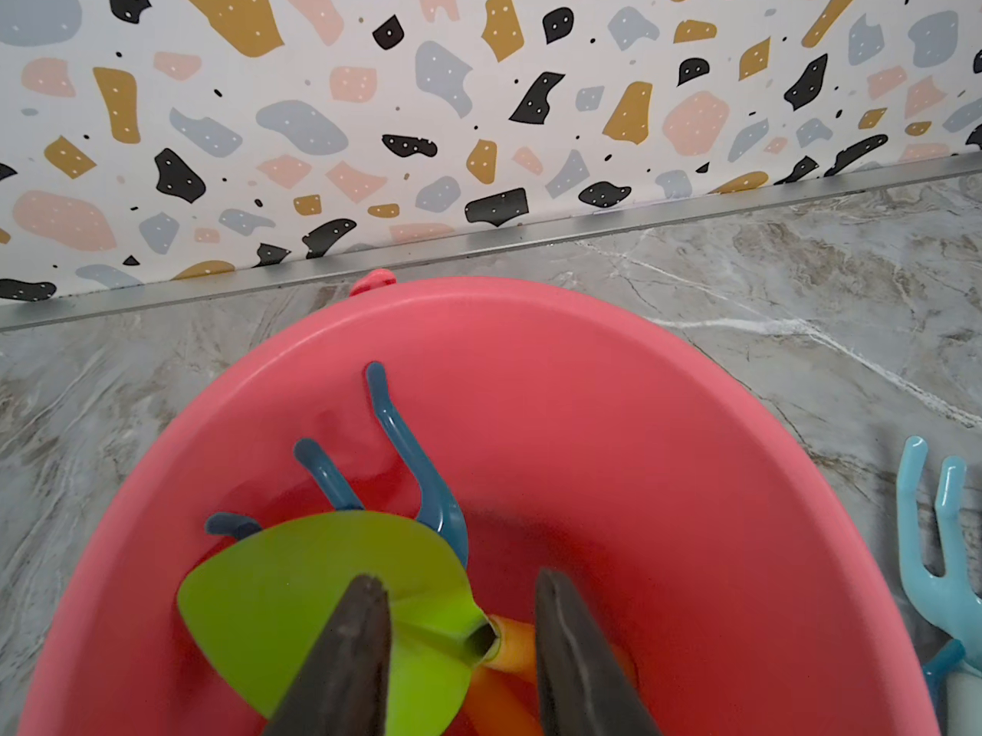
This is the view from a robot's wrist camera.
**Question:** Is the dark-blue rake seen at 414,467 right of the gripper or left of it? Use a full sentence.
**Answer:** The dark-blue rake seen at 414,467 lies to the gripper's left.

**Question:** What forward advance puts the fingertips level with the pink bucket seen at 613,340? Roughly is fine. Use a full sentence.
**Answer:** The pink bucket seen at 613,340 lies ahead of the gripper tips, along the gripper axis, by 9cm.

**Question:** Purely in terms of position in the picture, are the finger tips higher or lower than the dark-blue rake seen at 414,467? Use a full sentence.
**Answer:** The finger tips are lower in the picture.

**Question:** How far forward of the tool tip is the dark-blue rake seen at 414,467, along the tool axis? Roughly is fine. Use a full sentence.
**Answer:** Measured along the approach axis, the fingertips are short of the dark-blue rake seen at 414,467 by 9cm.

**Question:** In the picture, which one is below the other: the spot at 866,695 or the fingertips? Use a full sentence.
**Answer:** In the picture, the spot at 866,695 is below the fingertips.

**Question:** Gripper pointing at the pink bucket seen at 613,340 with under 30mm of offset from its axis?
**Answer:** no

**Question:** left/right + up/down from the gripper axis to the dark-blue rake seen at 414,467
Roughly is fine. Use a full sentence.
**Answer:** In the gripper's frame, pointing the fingers straight at the dark-blue rake seen at 414,467 calls for a shift of 2cm left and 6cm down.

